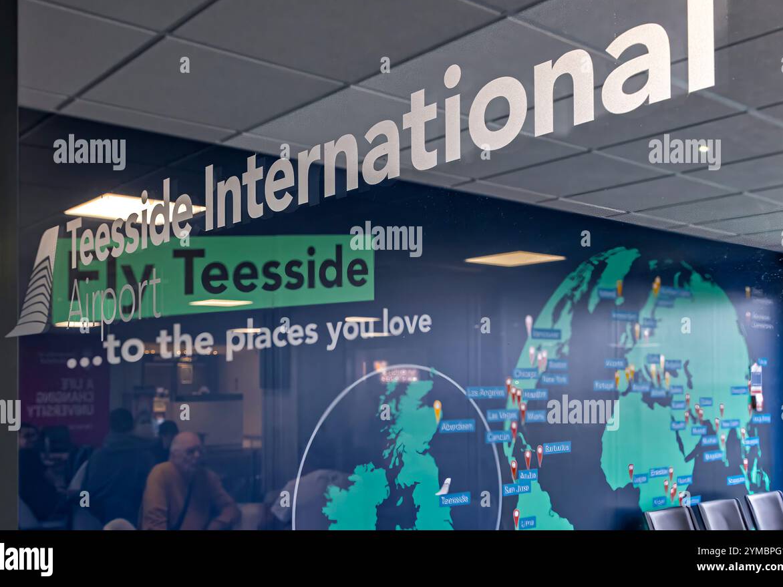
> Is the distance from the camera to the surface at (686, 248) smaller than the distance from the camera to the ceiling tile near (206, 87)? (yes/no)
Yes
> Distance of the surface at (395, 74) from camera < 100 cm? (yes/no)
No
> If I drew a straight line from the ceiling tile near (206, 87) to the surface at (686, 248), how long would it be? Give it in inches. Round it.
53 in
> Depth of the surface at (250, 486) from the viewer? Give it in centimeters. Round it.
304 cm
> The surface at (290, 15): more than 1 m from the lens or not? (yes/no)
Yes
